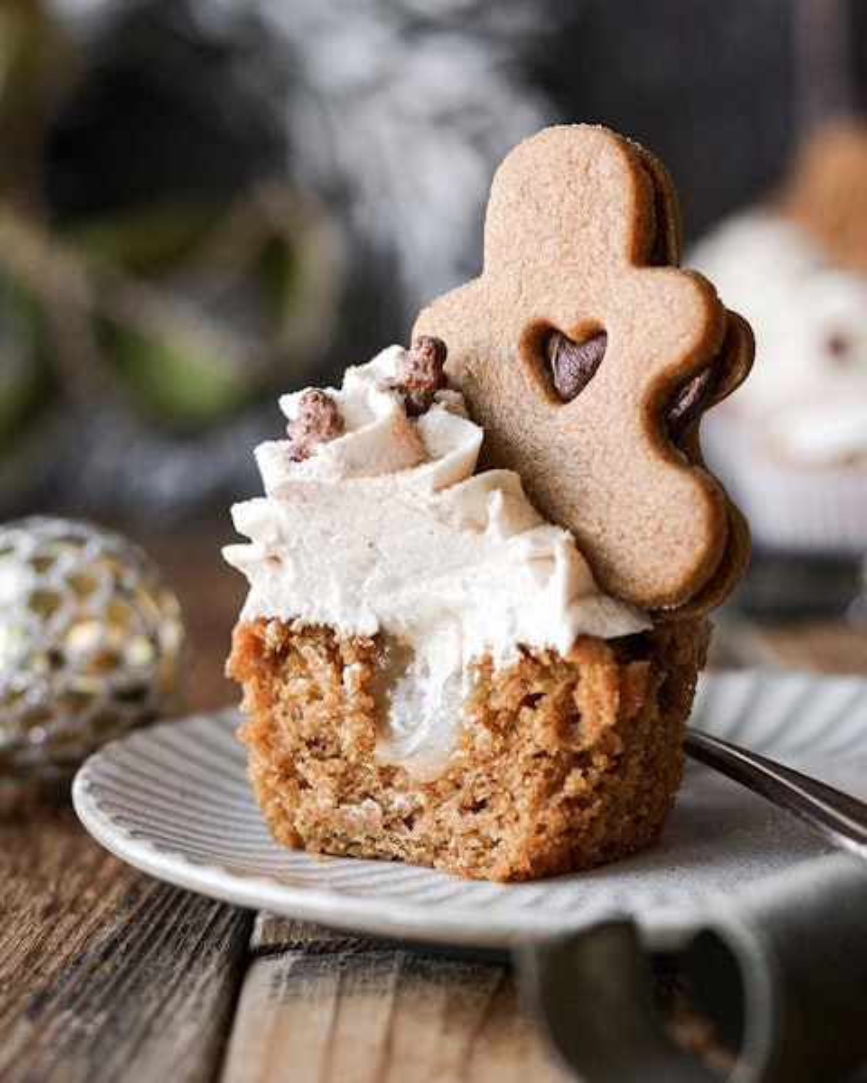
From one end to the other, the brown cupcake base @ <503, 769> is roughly 6.1 cm.
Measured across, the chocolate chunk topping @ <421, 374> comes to 0.7 cm.
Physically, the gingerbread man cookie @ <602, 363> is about 6.7 cm in length.
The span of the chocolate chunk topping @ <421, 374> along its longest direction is 1.1 cm.
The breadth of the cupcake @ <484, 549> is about 6.5 cm.
